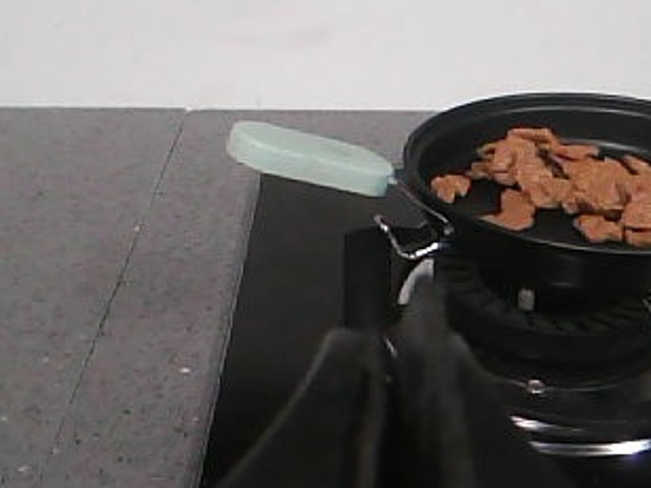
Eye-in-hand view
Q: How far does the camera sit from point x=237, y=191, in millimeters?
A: 612
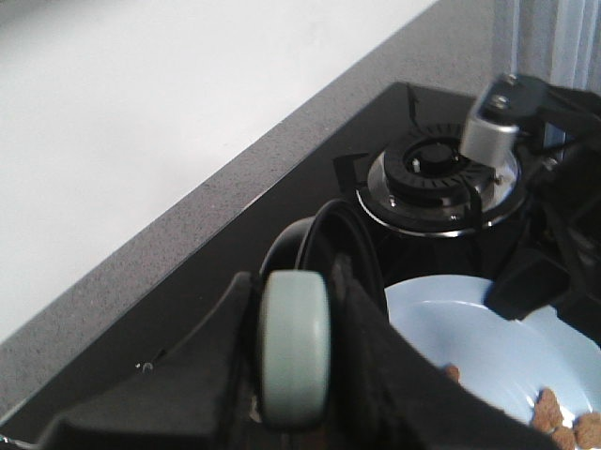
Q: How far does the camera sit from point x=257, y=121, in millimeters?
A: 654
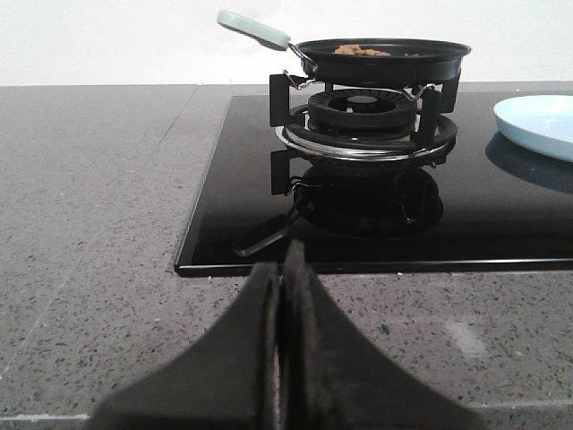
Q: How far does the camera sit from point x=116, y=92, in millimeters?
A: 655
